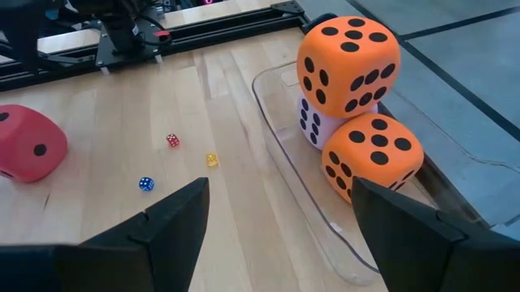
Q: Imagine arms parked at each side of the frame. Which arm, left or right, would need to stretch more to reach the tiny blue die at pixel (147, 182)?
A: right
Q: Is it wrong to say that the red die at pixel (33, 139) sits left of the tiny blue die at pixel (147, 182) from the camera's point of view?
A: no
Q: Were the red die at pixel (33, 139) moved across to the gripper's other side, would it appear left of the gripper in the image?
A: no
